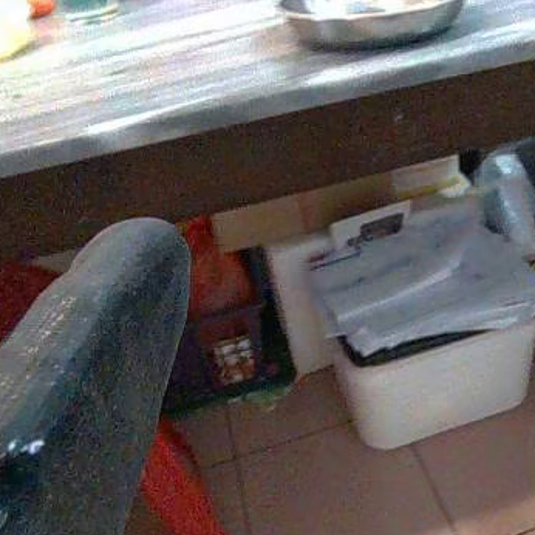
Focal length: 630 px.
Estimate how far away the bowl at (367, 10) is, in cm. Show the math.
Physical span: about 12.9 cm
Edges: (286, 19), (464, 0)
Span in pixels = sqrt((464 - 286)^2 + (19 - 0)^2) = 179 px
Depth = focal length * physical span / span in pixels = 630 * 12.9 / 179 = 45.4 cm
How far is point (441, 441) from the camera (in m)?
1.010
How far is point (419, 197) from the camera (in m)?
1.092
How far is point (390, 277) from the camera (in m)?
0.948
